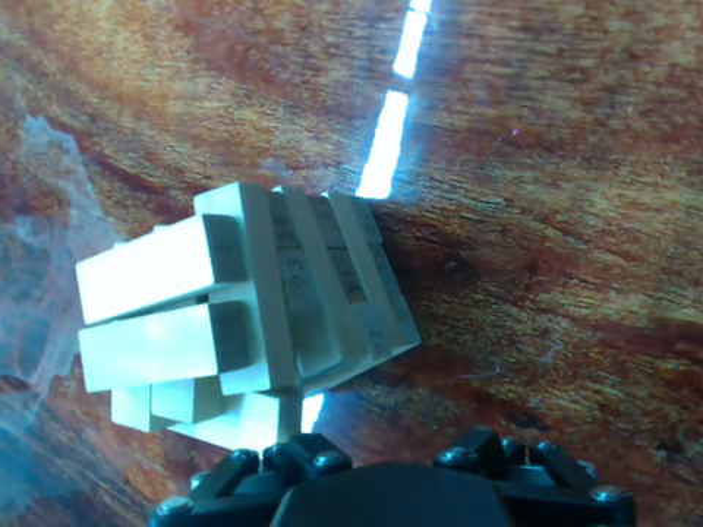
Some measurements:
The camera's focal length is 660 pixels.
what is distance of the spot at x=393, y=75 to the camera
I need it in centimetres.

30.8 cm

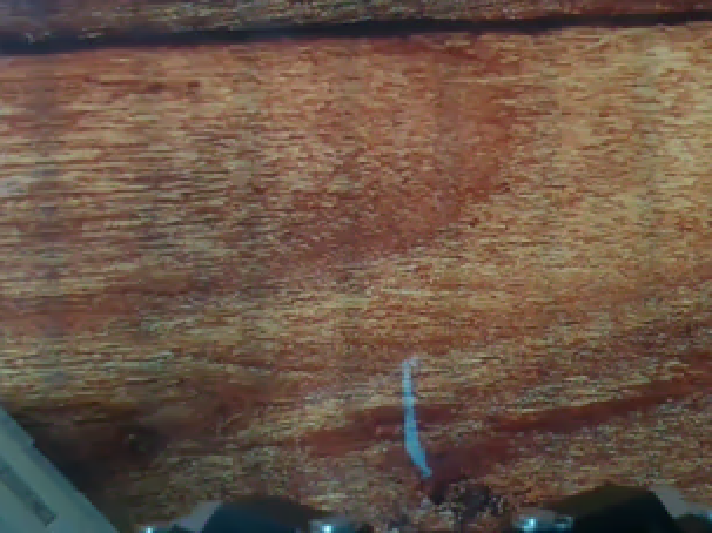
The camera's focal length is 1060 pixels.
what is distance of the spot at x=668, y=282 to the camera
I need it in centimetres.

42.1 cm

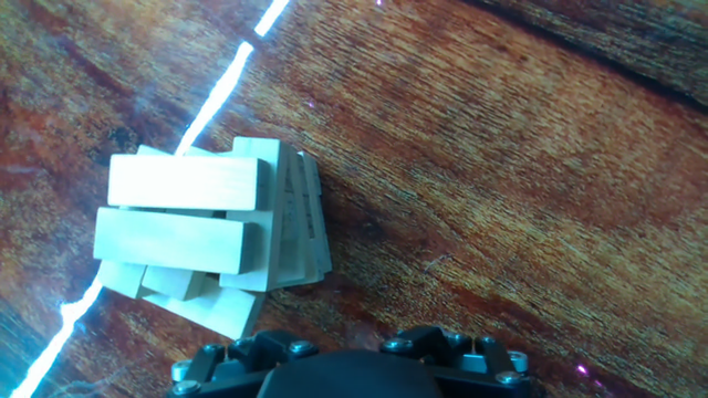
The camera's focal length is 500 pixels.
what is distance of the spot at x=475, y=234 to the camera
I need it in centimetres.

31.3 cm

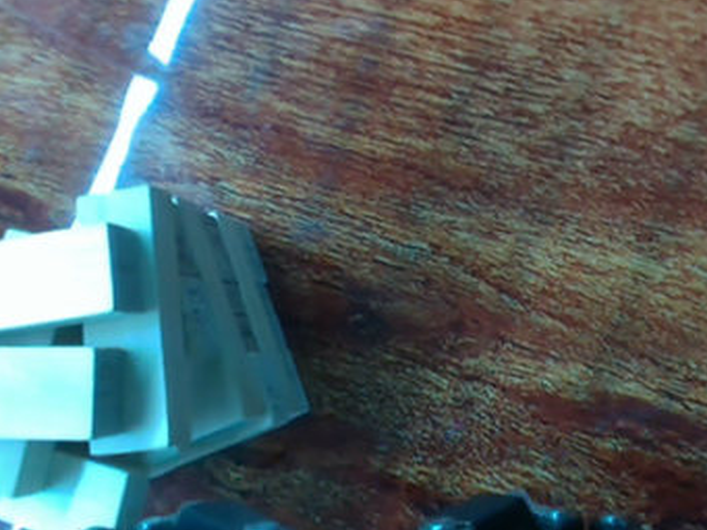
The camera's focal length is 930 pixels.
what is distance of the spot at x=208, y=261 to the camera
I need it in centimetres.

30.5 cm

